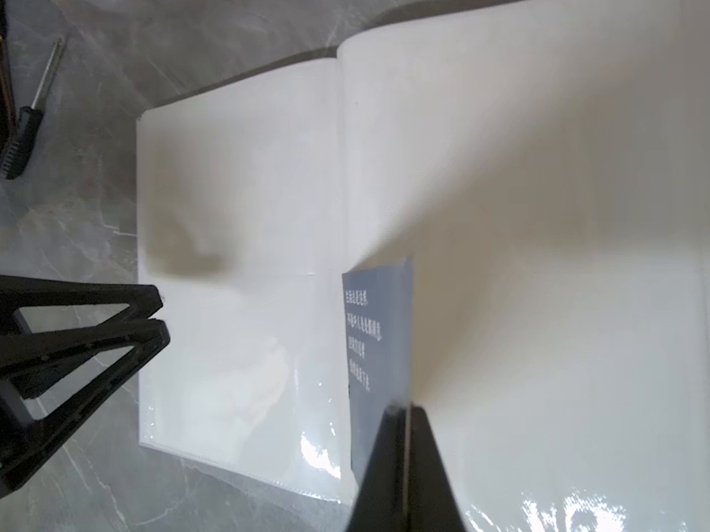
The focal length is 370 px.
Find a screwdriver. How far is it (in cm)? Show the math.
Pixel: (29, 119)
Edges: (6, 178), (63, 41)
Apparent span = sqrt((63 - 6)^2 + (178 - 41)^2) = 148 px
Real span ≈ 14.0 cm
Depth = focal length * real span / apparent span = 370 * 14.0 / 148 = 35.0 cm
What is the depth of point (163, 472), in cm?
28.0
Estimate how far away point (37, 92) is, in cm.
35.6
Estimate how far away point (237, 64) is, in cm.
26.1
